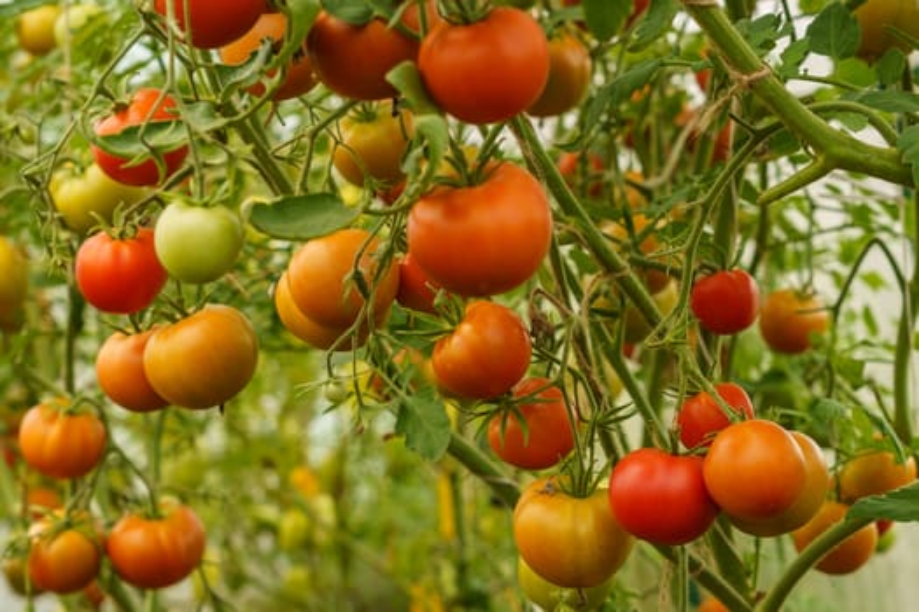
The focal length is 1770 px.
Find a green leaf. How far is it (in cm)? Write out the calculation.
Pixel: (301, 215)
Edge pixels: (249, 221), (359, 212)
Size in the image = √((359 − 249)² + (221 − 212)²) = 110 px
True size ≈ 5.4 cm
Distance from the camera = focal length × true size / size in the image = 1770 × 5.4 / 110 = 86.9 cm
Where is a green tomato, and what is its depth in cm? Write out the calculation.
Pixel: (90, 198)
Edge pixels: (51, 198), (146, 194)
Size in the image = √((146 − 51)² + (198 − 194)²) = 95 px
True size ≈ 6.9 cm
Distance from the camera = focal length × true size / size in the image = 1770 × 6.9 / 95 = 128.6 cm
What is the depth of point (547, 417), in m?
1.065
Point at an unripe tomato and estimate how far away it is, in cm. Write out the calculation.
Pixel: (202, 357)
Edge pixels: (151, 382), (254, 333)
Size in the image = √((254 − 151)² + (382 − 333)²) = 114 px
True size ≈ 6.8 cm
Distance from the camera = focal length × true size / size in the image = 1770 × 6.8 / 114 = 105.6 cm
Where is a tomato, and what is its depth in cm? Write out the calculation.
Pixel: (482, 233)
Edge pixels: (412, 257), (548, 207)
Size in the image = √((548 − 412)² + (257 − 207)²) = 145 px
True size ≈ 7.0 cm
Distance from the camera = focal length × true size / size in the image = 1770 × 7.0 / 145 = 85.4 cm
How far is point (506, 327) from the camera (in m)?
1.006
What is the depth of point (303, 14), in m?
0.837
